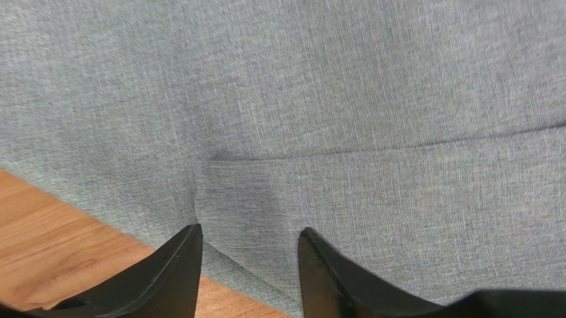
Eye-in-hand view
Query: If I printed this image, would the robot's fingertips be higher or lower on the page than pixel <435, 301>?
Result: higher
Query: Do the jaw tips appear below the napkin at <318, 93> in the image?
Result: yes
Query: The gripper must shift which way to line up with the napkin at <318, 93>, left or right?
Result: right
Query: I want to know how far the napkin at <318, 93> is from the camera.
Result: 192 millimeters
